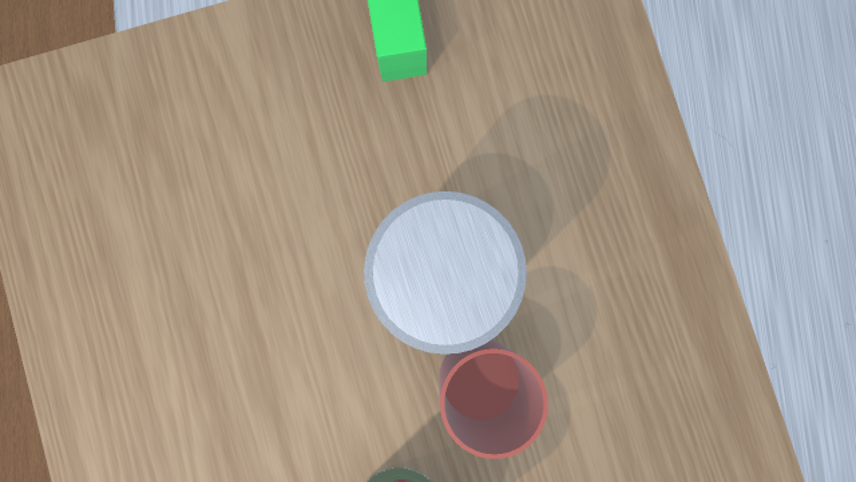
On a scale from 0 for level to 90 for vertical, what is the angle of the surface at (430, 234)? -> About 0°
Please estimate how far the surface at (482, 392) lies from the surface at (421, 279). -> About 13.5 centimeters
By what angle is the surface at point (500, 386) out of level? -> About 0°
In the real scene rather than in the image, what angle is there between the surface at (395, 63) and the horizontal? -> About 90°
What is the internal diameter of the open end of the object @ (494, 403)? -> About 4.7 centimeters
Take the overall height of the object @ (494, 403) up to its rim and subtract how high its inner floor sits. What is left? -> About 6.7 centimeters
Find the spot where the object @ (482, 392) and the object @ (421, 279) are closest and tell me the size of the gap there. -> About 0.7 centimeters
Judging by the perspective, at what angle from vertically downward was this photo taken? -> About 4°
